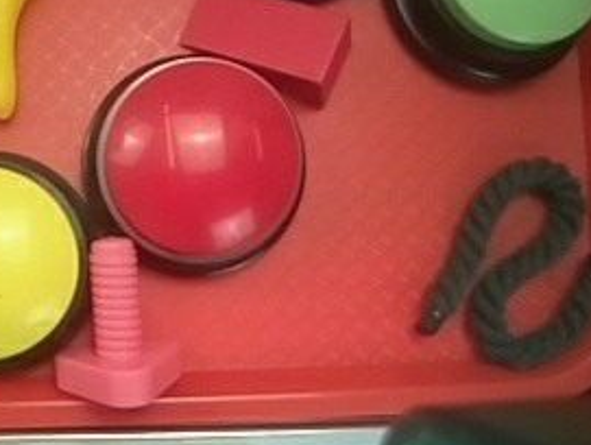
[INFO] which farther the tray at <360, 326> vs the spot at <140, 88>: the tray at <360, 326>
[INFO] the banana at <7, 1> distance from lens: 26.4 cm
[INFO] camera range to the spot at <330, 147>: 31.0 cm
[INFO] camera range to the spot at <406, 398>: 29.7 cm
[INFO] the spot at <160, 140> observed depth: 26.4 cm
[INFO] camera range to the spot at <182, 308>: 28.6 cm
